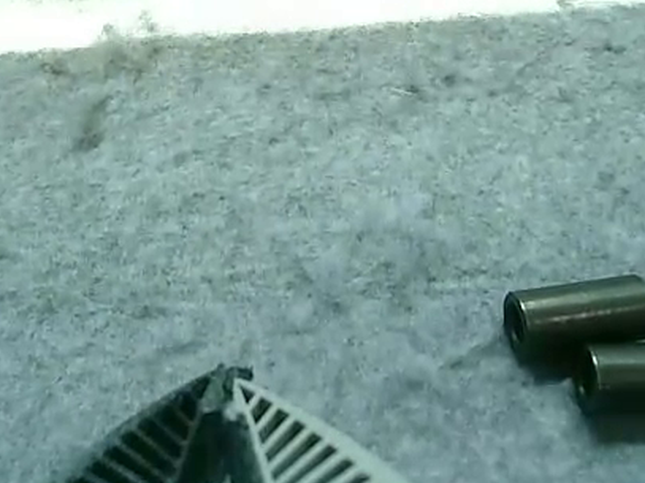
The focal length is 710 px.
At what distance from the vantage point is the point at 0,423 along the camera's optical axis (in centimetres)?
19.7

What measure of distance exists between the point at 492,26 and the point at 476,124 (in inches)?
2.11

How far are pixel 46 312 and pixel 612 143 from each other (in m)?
0.192

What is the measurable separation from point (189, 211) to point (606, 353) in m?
0.133

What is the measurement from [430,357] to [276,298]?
4.9 cm

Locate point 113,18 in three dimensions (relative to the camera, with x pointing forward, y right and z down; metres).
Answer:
(0.304, -0.089, -0.095)

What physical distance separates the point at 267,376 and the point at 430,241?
67mm

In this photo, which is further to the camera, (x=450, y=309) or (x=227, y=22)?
(x=227, y=22)

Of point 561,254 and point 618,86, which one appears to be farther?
point 618,86

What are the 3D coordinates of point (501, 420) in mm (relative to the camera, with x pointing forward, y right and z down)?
(191, 47, 47)

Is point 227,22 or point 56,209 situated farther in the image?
point 227,22

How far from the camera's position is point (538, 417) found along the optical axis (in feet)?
0.628

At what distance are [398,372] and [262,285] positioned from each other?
0.050 m

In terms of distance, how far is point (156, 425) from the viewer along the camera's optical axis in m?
0.111

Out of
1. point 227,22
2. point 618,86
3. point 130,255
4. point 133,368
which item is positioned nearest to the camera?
point 133,368

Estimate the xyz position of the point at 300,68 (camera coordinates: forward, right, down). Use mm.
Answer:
(278, -9, -66)

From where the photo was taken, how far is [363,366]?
202 millimetres

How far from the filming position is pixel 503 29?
28.4 cm

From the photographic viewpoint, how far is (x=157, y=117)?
0.266 metres

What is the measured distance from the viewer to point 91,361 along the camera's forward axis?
207 mm

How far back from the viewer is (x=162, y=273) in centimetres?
22.5

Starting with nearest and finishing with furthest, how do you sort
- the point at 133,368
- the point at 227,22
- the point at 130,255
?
1. the point at 133,368
2. the point at 130,255
3. the point at 227,22

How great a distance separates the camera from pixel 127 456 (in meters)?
0.102
